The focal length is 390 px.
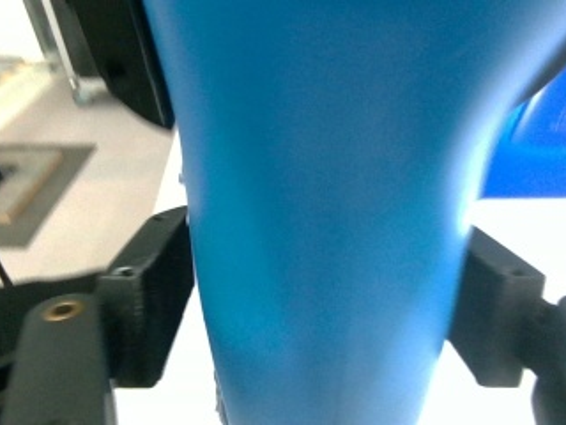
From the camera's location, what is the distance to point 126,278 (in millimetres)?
68

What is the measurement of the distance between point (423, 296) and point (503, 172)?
0.782 feet

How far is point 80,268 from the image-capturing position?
1.031 meters

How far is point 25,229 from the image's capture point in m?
1.147

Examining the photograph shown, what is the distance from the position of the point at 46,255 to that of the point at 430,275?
122.3 centimetres

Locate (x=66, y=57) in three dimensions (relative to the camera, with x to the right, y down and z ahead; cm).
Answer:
(-104.2, -74.5, 179.2)

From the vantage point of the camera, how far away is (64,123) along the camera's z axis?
5.561 feet

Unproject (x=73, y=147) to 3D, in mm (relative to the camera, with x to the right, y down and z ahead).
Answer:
(-853, -263, 1522)

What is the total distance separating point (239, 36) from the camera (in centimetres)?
4.4

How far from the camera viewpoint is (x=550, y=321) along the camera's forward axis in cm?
6.4

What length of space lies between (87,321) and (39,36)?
2.911 meters

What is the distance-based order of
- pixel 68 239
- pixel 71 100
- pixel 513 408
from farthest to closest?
pixel 71 100, pixel 68 239, pixel 513 408

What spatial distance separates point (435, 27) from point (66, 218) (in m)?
1.341

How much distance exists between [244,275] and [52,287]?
32.9 centimetres

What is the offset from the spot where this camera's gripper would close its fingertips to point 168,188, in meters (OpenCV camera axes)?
(-0.089, -0.024, 0.170)

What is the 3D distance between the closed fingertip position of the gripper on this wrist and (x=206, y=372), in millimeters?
102

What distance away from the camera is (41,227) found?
1153 millimetres

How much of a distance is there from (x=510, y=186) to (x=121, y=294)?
279mm

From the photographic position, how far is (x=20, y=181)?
132.0 cm

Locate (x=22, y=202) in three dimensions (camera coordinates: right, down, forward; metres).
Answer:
(-0.867, -0.032, 1.233)

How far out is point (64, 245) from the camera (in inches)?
43.16

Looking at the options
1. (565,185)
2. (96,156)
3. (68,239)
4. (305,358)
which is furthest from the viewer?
(96,156)

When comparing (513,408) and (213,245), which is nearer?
(213,245)

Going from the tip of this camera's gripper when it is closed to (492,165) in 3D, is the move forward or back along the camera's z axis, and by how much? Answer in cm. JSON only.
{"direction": "forward", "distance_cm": 14.7}

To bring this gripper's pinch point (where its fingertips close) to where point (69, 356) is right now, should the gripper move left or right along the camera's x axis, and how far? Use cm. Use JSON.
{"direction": "left", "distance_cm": 3.4}

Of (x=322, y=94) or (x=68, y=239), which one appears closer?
(x=322, y=94)
